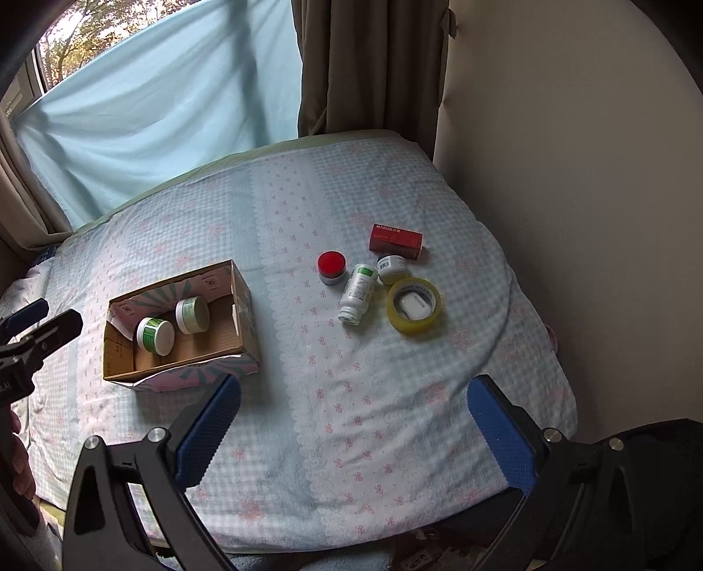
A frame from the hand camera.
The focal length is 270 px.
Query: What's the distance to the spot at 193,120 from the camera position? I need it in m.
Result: 0.719
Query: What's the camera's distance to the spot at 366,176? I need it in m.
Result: 0.660
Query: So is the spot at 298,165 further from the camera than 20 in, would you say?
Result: Yes
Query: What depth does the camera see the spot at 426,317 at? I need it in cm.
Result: 44.3
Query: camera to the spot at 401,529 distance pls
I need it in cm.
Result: 30.1
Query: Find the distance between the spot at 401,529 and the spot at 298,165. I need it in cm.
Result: 86.4
